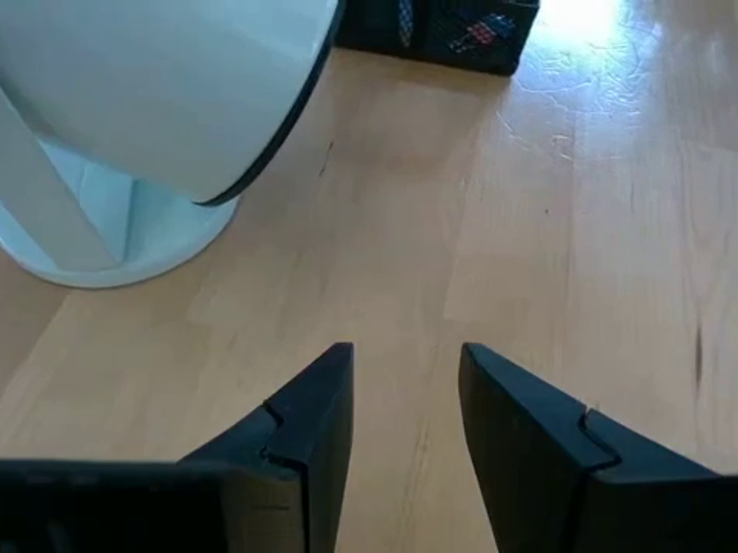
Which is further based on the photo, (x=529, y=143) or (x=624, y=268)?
(x=529, y=143)

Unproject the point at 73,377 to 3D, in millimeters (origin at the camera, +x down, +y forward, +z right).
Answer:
(35, 169, -104)

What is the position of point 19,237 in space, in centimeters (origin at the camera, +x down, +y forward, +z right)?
(-1.5, 18.9, -13.8)

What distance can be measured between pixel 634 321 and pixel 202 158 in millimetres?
171

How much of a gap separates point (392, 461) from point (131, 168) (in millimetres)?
124

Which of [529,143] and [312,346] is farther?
[529,143]

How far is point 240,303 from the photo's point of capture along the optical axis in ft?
0.62

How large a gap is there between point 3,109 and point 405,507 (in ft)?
0.51

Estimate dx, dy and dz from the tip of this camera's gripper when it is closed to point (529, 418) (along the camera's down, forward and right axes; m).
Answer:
(0.000, -0.039, 0.017)

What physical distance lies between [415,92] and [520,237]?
0.10 m

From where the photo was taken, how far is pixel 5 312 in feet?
0.59

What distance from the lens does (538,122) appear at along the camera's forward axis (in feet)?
0.84

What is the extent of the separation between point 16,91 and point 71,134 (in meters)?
0.02

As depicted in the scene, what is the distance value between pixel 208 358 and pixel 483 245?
12.0 centimetres

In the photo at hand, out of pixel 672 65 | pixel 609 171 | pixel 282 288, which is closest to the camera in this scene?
pixel 282 288

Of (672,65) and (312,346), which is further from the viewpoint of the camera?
(672,65)

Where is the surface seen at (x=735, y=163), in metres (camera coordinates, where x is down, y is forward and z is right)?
(-0.056, 0.252, 0.181)

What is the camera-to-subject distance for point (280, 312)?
0.19m

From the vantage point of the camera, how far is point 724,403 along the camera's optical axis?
18.3 cm

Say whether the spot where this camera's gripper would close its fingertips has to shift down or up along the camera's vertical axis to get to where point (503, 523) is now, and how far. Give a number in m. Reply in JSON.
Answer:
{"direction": "down", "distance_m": 0.019}

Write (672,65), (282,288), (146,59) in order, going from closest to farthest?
(146,59) → (282,288) → (672,65)

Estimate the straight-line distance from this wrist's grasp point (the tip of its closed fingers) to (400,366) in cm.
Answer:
7.2

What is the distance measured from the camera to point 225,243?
0.20 m

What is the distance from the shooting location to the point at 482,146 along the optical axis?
9.64 inches

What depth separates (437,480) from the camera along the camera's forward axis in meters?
0.16

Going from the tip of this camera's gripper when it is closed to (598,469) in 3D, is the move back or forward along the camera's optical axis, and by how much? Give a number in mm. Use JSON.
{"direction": "back", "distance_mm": 52}

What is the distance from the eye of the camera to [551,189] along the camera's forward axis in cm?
23.3
